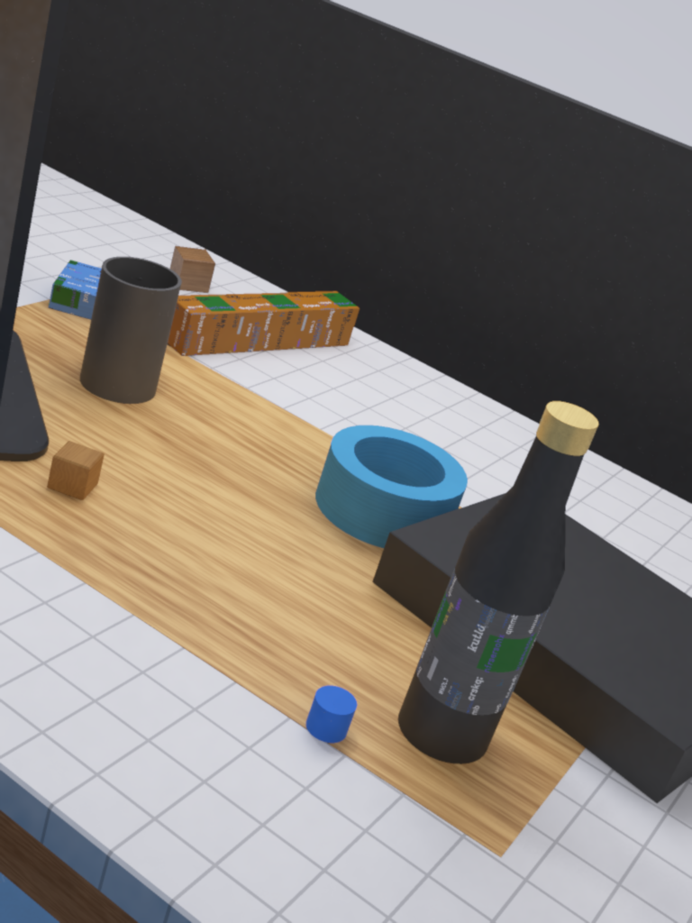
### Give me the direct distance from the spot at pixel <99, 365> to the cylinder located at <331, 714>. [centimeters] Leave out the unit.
42.3

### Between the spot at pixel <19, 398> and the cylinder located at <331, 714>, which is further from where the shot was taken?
spot at pixel <19, 398>

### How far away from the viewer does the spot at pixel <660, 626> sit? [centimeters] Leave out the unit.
88.9

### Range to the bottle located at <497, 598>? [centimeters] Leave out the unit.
71.2

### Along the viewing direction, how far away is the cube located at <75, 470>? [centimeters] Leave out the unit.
89.6

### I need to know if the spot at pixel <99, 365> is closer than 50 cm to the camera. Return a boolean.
false

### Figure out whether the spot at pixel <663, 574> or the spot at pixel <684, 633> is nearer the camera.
spot at pixel <684, 633>

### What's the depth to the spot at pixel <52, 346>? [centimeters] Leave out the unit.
110.8

